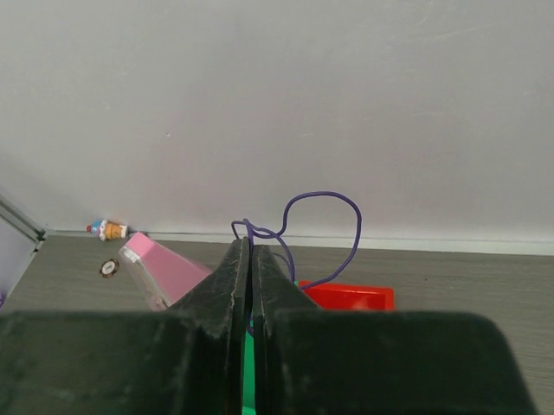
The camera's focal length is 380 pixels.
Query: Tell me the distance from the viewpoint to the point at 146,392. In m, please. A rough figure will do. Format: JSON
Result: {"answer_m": 0.03}
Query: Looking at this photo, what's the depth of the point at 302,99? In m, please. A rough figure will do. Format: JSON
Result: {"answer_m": 0.43}
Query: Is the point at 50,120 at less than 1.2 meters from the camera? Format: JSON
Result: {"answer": true}
